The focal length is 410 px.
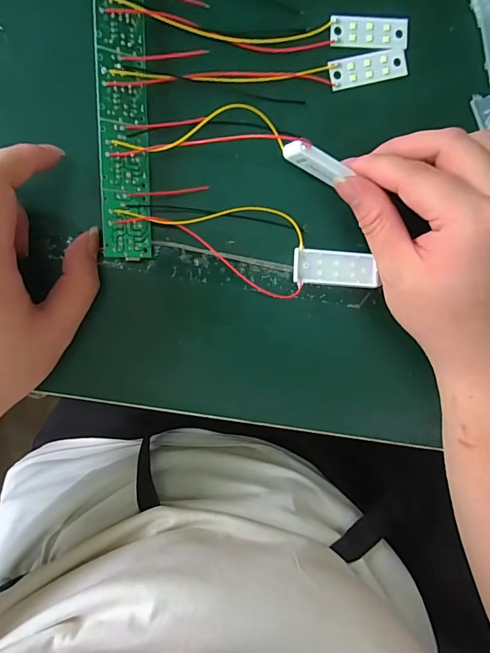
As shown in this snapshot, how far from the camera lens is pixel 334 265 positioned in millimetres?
247

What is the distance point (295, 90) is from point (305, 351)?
152mm

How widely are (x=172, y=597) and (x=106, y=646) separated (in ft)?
0.127

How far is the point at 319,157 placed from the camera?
216mm

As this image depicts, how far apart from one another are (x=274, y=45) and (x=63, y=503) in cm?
34.2

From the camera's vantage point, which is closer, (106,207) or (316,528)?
(106,207)

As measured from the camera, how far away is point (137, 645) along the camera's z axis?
21.1 cm

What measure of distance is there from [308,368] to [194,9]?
21.3 centimetres

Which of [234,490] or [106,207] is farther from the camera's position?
[234,490]

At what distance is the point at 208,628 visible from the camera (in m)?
0.217

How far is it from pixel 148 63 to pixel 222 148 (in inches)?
2.28

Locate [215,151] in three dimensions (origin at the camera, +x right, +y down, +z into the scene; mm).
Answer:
(-17, -100, 232)

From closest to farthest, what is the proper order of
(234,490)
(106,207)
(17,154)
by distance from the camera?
(17,154)
(106,207)
(234,490)

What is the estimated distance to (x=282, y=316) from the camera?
251 mm

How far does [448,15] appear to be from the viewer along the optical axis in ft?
0.790

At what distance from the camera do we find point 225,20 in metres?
0.223

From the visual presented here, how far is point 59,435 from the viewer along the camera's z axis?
1.222 ft

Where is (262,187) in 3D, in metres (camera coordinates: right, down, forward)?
(0.010, -0.083, 0.244)

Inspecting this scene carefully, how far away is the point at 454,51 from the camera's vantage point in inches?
9.57

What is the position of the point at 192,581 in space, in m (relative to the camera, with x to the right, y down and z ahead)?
(-0.029, 0.140, 0.228)

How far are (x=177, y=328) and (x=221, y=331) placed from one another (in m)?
0.026

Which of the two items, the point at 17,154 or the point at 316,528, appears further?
the point at 316,528

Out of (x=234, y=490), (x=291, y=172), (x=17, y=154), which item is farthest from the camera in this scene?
(x=234, y=490)
